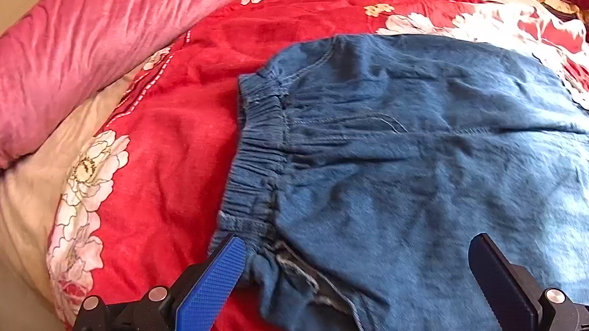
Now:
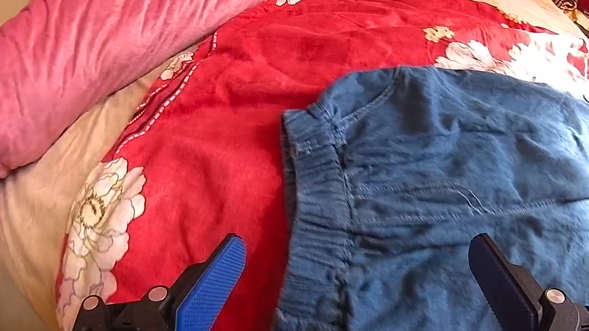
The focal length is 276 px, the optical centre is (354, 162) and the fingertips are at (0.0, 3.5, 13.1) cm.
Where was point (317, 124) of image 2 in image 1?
[265, 82]
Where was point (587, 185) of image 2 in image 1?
[525, 116]
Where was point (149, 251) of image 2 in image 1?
[129, 191]
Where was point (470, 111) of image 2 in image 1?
[400, 63]
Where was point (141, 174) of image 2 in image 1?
[126, 138]
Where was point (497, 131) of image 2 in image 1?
[428, 77]
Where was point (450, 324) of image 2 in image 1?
[376, 228]
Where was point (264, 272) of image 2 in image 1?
[215, 191]
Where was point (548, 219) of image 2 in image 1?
[476, 139]
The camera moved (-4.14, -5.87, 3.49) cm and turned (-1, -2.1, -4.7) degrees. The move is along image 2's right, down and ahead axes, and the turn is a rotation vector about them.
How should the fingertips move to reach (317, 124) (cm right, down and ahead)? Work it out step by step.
Same point in image 1: (265, 82)
Lens distortion: too large to triangulate
Estimated depth ≈ 21.6 cm
Right of the camera = (x − centre x) × depth / focal length = (317 − 354) × 21.6 / 276 = -2.9 cm
Down from the camera = (y − centre y) × depth / focal length = (124 − 162) × 21.6 / 276 = -3.0 cm
From the fingertips = (right, down, depth) − fingertips = (-2.9, -3.0, 21.6) − (0.0, 3.5, 13.1) = (-2.9, -6.5, 8.5) cm
Would closing now pinch that exact spot? no
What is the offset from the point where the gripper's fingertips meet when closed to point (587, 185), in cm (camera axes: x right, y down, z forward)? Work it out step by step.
Same point in image 1: (525, 116)
Lens distortion: too large to triangulate
Estimated depth ≈ 20.0 cm
Right of the camera ≈ 23.2 cm
Down from the camera ≈ 2.3 cm
From the fingertips = (right, down, depth) − fingertips = (23.2, 2.3, 20.0) − (0.0, 3.5, 13.1) = (23.2, -1.2, 6.9) cm
Would closing now pinch that exact spot? no
